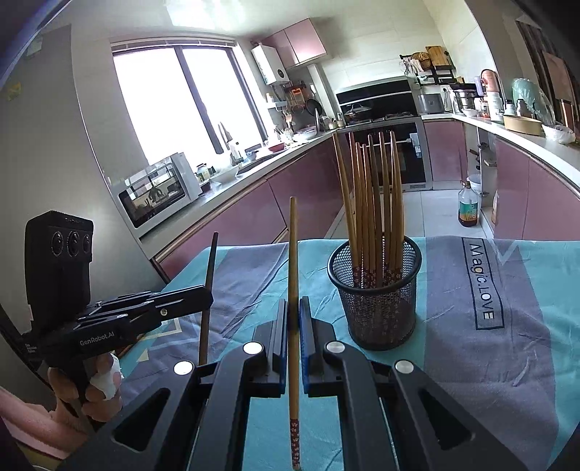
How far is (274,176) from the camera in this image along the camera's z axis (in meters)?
1.20

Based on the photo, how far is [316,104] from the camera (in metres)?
2.36

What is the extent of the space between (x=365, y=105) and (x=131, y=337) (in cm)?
273.8

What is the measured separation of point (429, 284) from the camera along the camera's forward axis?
0.25 meters

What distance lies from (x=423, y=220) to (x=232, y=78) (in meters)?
2.36

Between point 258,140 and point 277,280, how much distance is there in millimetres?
2231

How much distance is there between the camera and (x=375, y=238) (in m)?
0.22

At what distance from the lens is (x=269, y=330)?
0.09 m

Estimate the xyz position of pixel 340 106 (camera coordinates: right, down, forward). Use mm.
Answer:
(598, -1742, 2228)

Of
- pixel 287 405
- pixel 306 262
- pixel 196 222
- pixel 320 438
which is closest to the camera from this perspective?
pixel 320 438

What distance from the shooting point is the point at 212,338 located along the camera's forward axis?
30.7cm

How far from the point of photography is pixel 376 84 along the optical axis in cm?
186.4

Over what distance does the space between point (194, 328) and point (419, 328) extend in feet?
1.12

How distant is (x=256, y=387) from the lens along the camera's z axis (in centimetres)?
6.7

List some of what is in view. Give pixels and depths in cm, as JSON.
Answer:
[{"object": "holder", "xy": [375, 294], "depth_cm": 16.2}]

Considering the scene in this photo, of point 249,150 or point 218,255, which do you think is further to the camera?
point 249,150

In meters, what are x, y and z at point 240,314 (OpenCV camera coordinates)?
(-0.080, 0.101, 0.336)

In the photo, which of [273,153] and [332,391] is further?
[273,153]
